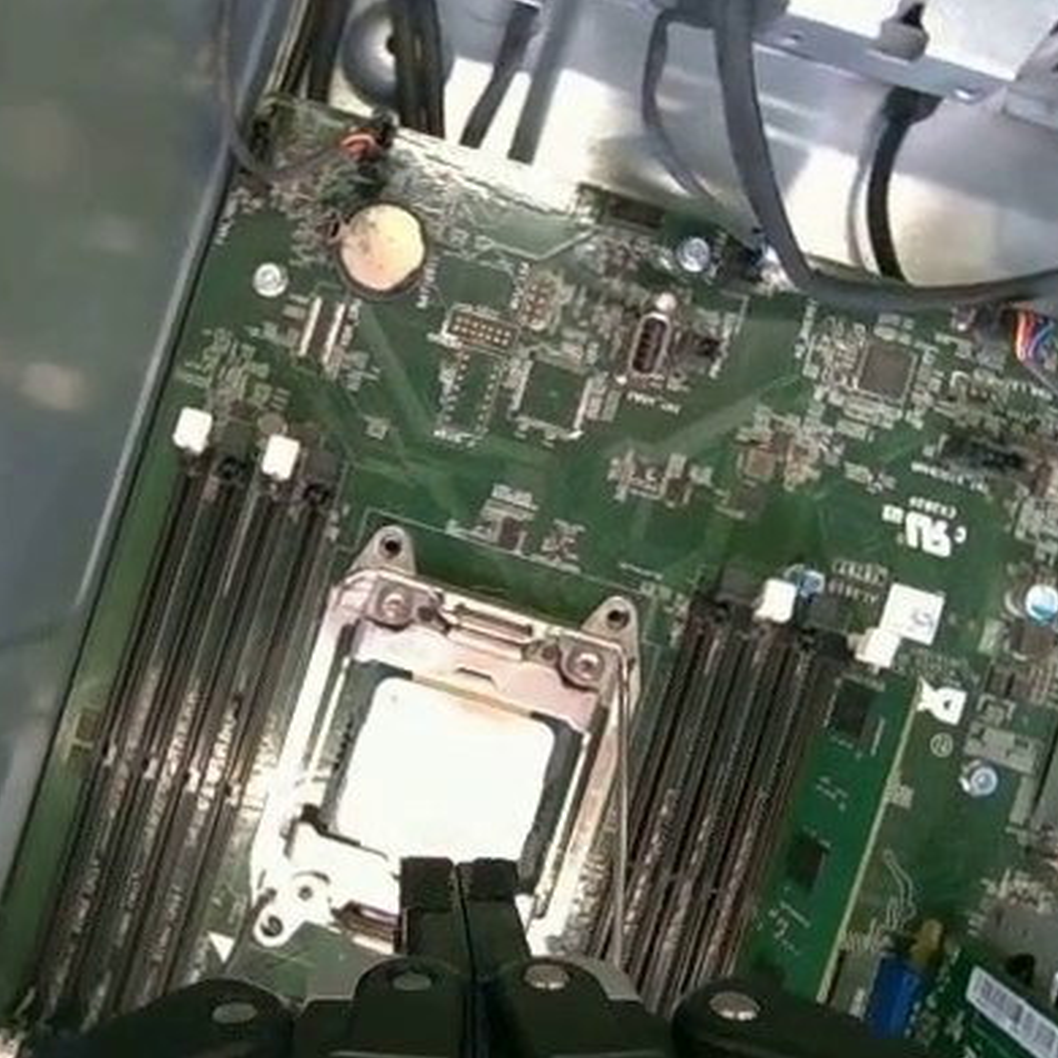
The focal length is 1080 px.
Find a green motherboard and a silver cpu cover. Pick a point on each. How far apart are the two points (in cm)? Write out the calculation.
Green motherboard: at (562, 386), depth: about 25.5 cm
Silver cpu cover: at (454, 725), depth: about 24.5 cm
Offset across the image: about 8.2 cm
Depth offset = 25.5 - 24.5 = 1.0 cm
Straight-line distance = sqrt(offset across the image^2 + depth offset^2) = sqrt(8.2^2 + 1.0^2) = 8.3 cm
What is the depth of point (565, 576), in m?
0.254
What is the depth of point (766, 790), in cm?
25.0
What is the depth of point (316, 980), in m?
0.253
